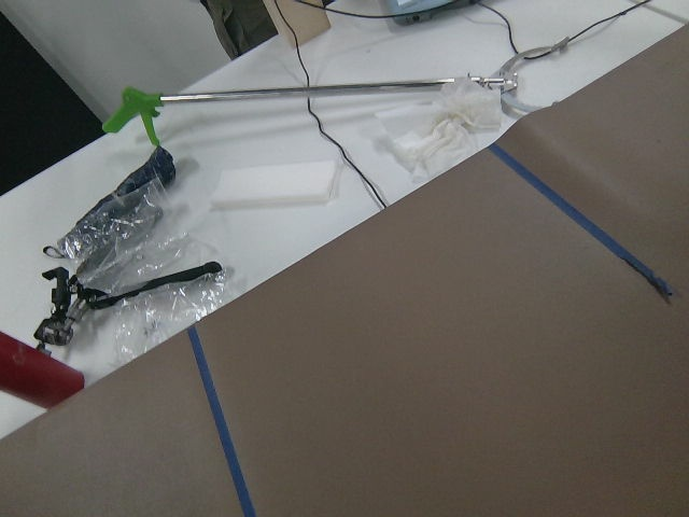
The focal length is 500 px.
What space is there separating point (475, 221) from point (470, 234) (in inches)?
0.64

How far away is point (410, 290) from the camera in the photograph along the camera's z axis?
19.68 inches

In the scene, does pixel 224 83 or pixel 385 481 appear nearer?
pixel 385 481

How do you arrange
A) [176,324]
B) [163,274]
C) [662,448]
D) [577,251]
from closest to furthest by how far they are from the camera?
[662,448] → [577,251] → [176,324] → [163,274]

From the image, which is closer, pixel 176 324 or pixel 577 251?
pixel 577 251

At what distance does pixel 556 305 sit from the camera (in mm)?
445

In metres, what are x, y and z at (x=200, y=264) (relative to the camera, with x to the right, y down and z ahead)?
(-0.219, 0.004, 0.761)

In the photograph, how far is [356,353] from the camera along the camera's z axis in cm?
48.1

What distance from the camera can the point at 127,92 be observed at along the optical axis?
2.984 ft

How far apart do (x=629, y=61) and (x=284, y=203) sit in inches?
19.20

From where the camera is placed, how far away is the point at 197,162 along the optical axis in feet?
2.996

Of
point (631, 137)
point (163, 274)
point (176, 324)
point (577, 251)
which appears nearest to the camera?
point (577, 251)

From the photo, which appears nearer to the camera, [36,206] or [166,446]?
[166,446]

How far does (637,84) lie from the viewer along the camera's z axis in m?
0.550

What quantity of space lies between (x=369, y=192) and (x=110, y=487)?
487 millimetres

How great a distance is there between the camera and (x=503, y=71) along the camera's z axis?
30.69 inches

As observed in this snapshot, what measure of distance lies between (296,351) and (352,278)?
0.315 ft

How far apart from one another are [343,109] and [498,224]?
448mm

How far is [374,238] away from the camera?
551 mm

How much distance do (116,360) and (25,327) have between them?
0.213 metres

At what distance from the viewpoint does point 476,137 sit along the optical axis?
0.732m

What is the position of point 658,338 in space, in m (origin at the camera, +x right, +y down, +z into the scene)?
(0.253, 0.062, 0.403)

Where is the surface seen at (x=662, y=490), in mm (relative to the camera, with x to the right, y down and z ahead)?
(222, 160, 347)
